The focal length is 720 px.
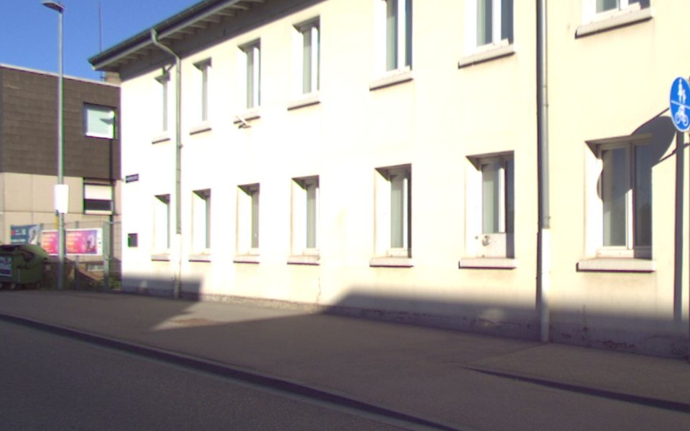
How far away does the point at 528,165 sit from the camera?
988cm

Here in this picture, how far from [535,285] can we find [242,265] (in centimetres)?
800

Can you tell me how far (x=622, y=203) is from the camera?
30.2 ft

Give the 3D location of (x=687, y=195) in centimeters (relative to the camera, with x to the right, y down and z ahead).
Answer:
(399, -24, 795)

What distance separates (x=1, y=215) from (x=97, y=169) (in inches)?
148

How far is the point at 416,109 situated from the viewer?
38.7 feet

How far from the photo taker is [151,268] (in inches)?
790

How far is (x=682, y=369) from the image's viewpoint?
7598 mm

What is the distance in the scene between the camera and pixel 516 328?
9937mm

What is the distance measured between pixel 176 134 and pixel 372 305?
8.48 meters

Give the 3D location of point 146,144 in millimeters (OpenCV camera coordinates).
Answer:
(-5158, -1817, 20559)

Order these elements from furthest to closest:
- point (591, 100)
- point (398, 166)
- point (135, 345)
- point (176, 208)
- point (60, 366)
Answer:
point (176, 208)
point (398, 166)
point (135, 345)
point (60, 366)
point (591, 100)

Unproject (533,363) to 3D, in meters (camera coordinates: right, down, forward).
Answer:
(2.23, 1.71, 8.25)

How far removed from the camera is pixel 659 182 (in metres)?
8.69

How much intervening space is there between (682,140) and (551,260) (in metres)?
2.37

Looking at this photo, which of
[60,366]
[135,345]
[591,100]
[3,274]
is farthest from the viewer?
[3,274]

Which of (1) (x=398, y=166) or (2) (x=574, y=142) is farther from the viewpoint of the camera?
(1) (x=398, y=166)

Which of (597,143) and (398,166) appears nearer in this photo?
(597,143)

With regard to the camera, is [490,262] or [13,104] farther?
[13,104]

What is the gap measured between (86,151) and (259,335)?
20.4 meters

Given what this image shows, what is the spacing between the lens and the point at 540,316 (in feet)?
31.7

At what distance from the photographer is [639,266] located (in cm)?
836

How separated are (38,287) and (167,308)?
33.2 feet
